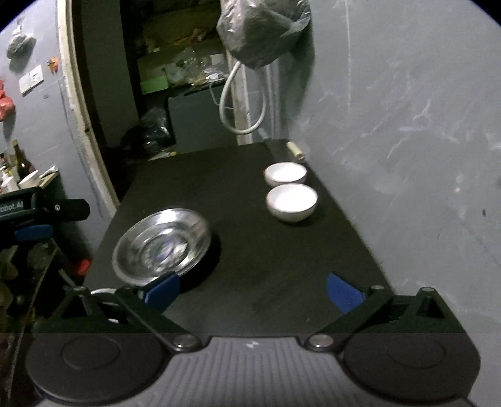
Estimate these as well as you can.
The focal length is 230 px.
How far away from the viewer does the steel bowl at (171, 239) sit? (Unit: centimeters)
37.9 cm
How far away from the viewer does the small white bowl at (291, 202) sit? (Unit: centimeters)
41.5 cm
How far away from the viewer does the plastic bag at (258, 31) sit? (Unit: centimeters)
37.6 cm
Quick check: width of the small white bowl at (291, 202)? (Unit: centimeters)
8.5 cm
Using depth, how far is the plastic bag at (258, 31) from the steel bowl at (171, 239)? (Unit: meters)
0.456 m
